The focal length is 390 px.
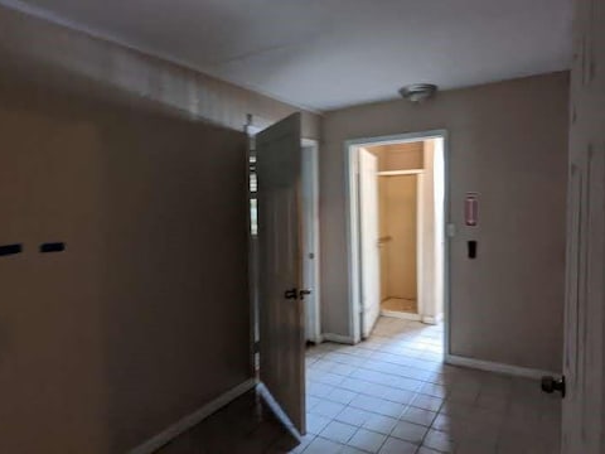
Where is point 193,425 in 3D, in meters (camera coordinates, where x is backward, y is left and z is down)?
(-2.47, 0.67, 1.24)

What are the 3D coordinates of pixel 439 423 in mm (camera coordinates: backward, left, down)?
(-2352, -853, 1218)

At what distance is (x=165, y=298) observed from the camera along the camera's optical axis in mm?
2354

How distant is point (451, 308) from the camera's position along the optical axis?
313cm

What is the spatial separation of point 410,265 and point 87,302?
4.03m

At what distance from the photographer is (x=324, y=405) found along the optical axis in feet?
8.65

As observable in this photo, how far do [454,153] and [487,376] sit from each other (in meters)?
1.77

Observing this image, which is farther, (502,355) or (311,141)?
(311,141)

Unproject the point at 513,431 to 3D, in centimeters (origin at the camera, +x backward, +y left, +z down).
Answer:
(-223, -126, 122)

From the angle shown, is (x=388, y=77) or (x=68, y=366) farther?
(x=388, y=77)

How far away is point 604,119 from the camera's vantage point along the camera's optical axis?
448 millimetres

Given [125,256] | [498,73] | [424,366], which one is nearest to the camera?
[125,256]

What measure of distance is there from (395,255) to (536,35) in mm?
3519

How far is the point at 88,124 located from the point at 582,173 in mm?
2073

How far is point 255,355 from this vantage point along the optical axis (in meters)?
2.97

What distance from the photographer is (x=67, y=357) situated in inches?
75.7

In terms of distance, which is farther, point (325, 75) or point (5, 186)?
point (325, 75)

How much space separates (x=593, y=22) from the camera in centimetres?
58

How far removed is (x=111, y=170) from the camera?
2.09 meters

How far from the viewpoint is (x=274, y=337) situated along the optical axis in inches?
104

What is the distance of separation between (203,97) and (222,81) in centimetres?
23

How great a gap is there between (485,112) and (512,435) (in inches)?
87.3

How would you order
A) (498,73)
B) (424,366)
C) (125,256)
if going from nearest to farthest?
(125,256) < (498,73) < (424,366)
